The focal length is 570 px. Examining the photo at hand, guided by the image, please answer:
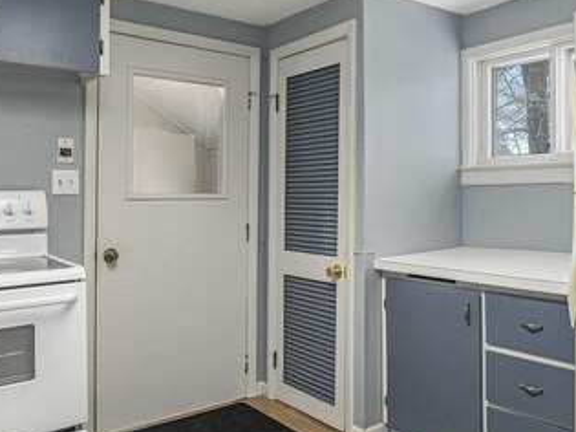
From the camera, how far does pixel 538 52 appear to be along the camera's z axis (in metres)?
2.85

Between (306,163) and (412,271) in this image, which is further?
(306,163)

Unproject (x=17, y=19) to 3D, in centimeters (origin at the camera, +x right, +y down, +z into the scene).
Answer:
(-109, -81, 250)

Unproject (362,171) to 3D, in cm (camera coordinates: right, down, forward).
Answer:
(38, -22, 278)

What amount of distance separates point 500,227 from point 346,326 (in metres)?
0.98

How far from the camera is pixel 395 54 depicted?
2.88 meters

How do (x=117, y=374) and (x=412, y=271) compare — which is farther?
(x=117, y=374)

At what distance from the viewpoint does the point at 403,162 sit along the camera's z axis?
2921 millimetres

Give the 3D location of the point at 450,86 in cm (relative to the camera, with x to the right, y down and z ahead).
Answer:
(93, -73, 313)

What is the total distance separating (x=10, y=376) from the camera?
2147 millimetres

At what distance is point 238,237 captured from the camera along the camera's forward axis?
3.48 m

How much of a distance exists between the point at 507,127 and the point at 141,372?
7.83 ft

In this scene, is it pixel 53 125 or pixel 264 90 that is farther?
pixel 264 90

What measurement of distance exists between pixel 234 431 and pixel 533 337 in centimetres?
165

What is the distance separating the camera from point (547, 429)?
6.86ft

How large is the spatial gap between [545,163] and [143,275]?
218 centimetres

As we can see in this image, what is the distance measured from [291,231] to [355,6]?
1.28 meters

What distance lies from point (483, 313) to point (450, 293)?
0.18m

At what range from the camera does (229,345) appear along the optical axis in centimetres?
346

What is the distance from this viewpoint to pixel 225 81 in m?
3.40

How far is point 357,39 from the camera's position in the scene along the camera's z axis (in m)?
2.81
